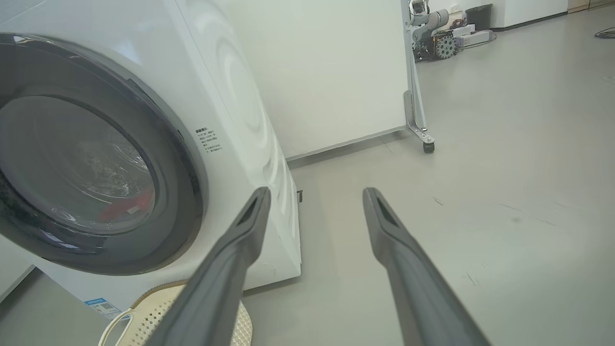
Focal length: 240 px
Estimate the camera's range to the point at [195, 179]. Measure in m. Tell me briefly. Depth: 0.400 m.
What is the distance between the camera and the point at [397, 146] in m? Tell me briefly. That's 1.089 m.
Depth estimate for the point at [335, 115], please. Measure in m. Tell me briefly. About 1.014 m from the camera.
